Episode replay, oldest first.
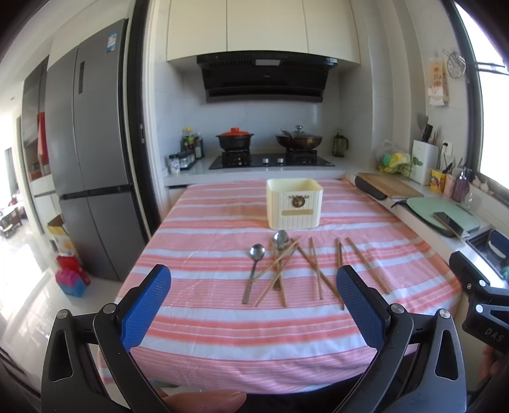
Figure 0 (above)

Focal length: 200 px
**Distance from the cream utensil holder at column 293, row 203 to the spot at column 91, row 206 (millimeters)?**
1259 mm

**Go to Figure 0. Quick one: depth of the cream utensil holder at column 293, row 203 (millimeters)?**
551 mm

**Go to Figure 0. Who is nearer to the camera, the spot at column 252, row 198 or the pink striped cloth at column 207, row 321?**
The pink striped cloth at column 207, row 321

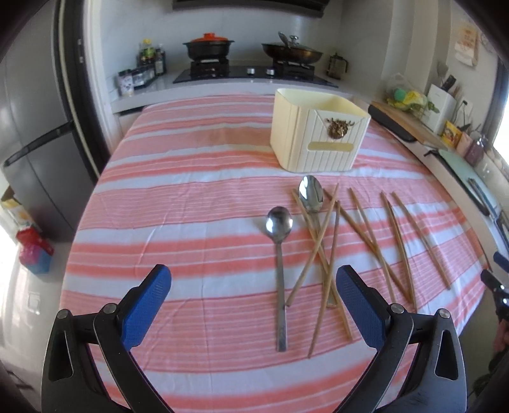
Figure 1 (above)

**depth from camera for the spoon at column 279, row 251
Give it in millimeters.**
239 mm

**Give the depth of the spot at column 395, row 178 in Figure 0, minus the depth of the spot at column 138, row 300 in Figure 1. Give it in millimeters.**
764 mm

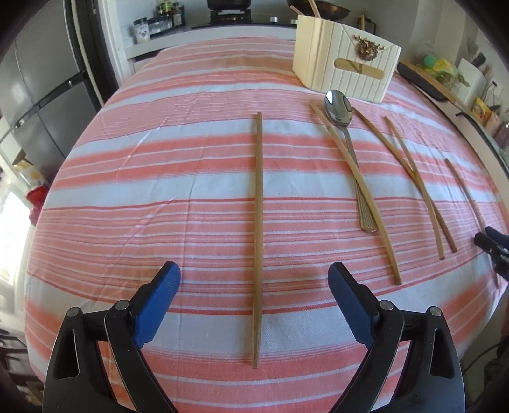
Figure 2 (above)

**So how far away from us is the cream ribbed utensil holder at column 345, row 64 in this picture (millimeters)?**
206 mm

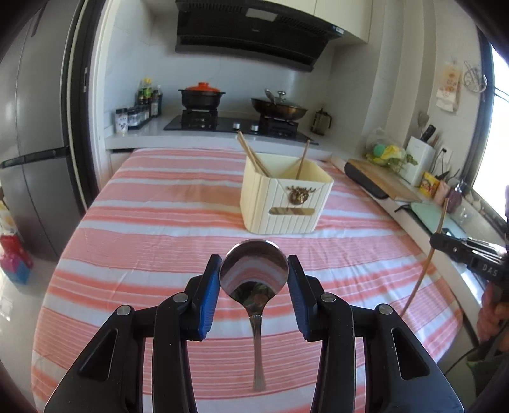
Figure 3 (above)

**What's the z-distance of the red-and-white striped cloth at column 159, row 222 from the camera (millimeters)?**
358 mm

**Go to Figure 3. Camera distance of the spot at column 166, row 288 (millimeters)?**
250 mm

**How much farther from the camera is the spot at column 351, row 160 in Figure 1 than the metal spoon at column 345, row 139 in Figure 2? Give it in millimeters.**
150 mm

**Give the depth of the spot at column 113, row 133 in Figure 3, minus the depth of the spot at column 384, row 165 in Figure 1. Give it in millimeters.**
248 mm

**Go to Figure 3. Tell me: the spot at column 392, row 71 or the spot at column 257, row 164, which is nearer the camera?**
The spot at column 257, row 164

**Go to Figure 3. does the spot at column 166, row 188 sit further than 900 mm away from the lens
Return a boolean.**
False

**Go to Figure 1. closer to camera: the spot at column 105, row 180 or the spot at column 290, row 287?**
The spot at column 290, row 287

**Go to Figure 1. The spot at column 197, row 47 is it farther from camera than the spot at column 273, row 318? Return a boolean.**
True

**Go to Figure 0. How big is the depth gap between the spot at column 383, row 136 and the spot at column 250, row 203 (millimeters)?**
231 mm

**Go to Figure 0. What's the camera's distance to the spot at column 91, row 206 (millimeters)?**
978 mm

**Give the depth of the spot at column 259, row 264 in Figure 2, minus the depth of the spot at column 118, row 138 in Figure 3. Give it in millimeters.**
-498 mm

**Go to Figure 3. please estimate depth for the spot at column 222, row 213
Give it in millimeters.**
417 mm

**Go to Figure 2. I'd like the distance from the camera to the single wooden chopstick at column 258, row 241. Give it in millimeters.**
130 mm

